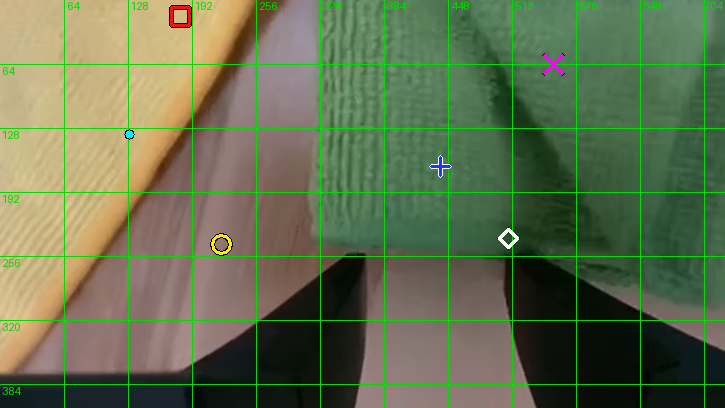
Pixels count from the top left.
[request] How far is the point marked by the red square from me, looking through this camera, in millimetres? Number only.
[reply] 110
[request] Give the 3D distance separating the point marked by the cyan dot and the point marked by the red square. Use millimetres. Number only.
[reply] 30
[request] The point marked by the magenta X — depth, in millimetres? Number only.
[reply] 93
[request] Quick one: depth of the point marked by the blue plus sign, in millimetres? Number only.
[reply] 101
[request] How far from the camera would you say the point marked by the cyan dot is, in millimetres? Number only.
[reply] 118
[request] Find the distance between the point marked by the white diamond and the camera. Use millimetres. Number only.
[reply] 102
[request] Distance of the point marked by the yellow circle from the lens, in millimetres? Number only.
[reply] 123
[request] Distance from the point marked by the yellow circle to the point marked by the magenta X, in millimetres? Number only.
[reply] 85
